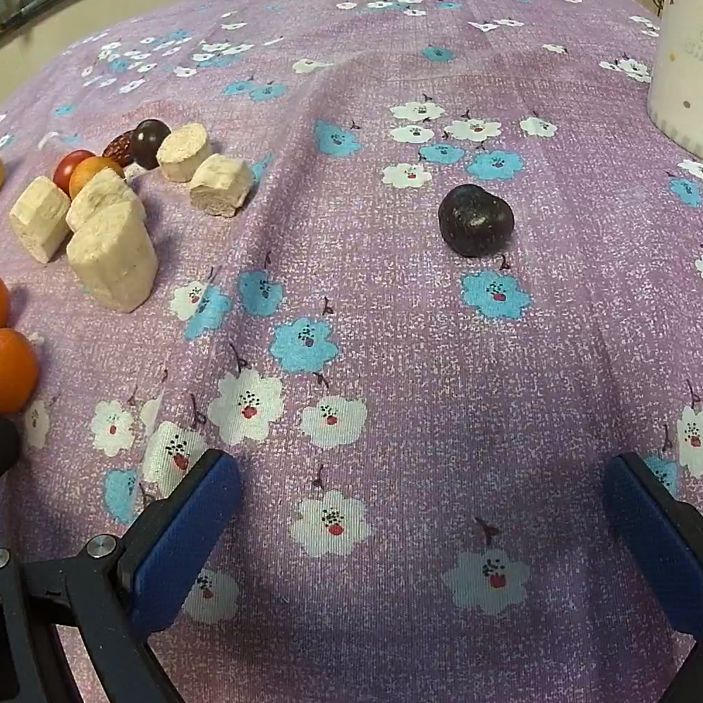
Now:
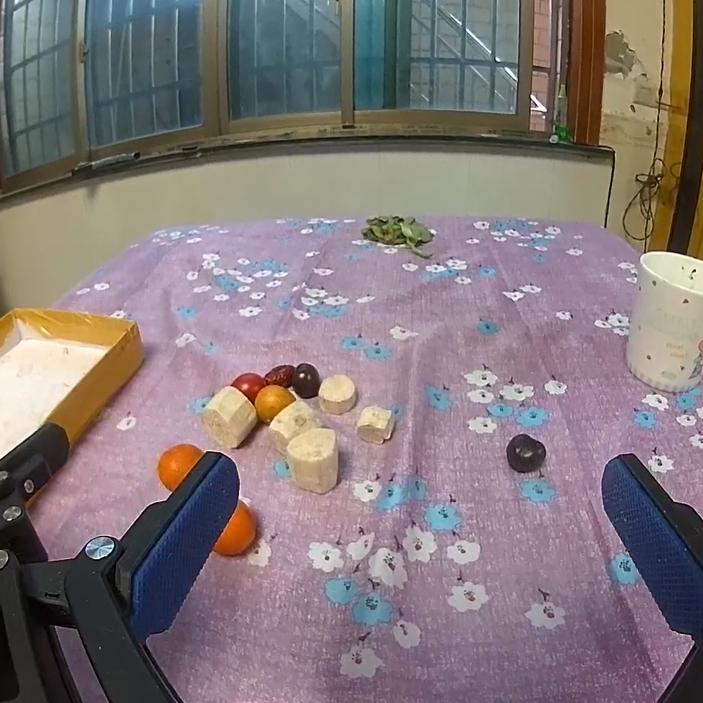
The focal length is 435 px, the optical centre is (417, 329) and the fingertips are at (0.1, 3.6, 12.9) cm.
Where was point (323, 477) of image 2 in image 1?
[115, 285]
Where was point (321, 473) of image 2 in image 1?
[108, 279]
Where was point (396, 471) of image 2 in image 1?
[224, 262]
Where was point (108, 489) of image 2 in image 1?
out of view
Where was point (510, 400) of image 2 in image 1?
[460, 140]
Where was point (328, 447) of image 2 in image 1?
[114, 232]
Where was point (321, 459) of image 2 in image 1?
[100, 255]
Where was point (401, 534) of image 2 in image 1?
[206, 391]
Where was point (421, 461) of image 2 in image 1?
[281, 242]
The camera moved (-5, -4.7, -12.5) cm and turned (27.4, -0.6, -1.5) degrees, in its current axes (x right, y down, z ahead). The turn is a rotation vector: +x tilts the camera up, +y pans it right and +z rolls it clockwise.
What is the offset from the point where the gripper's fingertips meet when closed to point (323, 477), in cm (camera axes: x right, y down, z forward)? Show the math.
Same point in image 1: (115, 285)
Lens distortion: too large to triangulate
Depth by eye ≈ 24.7 cm
Right of the camera ≈ -5.7 cm
Down from the camera ≈ 8.9 cm
Offset = (right, down, depth) − fingertips = (-5.7, 8.9, 24.7) − (0.1, 3.6, 12.9) = (-5.8, 5.3, 11.8) cm
Between the fingers? no
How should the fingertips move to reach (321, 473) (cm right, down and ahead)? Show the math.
Same point in image 1: (108, 279)
Lens distortion: too large to triangulate
Depth by eye ≈ 24.5 cm
Right of the camera ≈ -5.7 cm
Down from the camera ≈ 8.6 cm
Offset = (right, down, depth) − fingertips = (-5.7, 8.6, 24.5) − (0.1, 3.6, 12.9) = (-5.8, 5.0, 11.6) cm
Between the fingers? no
